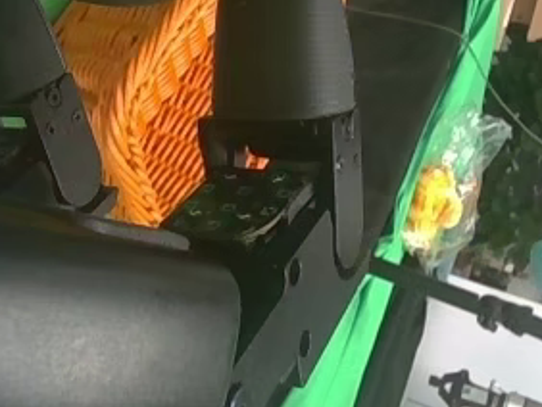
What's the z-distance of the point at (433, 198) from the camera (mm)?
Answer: 1152 mm, roughly.
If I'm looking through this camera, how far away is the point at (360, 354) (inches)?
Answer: I'd say 43.1 in.
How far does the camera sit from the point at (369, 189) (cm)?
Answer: Maybe 106.0 cm.
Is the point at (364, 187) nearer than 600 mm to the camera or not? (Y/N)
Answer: N
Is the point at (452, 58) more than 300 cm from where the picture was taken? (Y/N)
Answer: N
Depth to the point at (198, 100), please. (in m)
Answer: Close to 0.523 m.
